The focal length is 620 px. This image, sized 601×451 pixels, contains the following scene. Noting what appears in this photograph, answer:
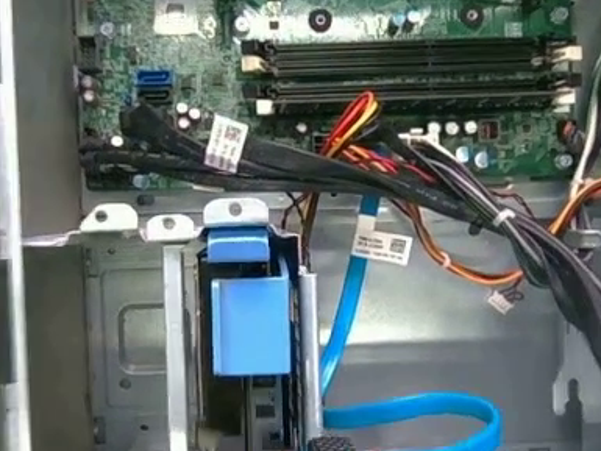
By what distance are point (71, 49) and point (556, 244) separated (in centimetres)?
22.6

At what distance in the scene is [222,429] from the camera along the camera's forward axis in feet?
0.560

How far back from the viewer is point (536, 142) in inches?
12.51

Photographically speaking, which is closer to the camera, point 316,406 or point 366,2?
point 316,406

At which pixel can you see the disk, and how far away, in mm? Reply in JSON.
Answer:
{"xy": [252, 323], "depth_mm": 166}

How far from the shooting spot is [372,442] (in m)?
0.331

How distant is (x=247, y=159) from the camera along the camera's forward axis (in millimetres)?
234

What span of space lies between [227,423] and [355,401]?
0.545 ft

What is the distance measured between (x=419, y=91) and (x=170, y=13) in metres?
0.126

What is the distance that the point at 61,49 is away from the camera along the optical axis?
26.3 centimetres

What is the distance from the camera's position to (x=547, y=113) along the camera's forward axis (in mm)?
318

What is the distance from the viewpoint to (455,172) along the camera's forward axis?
258 mm

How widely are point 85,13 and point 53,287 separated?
0.449 feet

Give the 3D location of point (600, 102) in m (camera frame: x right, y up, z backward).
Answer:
(0.146, 0.061, -0.318)

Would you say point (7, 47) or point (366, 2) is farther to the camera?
point (366, 2)

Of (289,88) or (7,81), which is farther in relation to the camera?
(289,88)

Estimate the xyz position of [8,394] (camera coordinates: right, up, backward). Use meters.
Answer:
(-0.074, -0.043, -0.150)

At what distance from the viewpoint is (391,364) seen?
1.081 feet
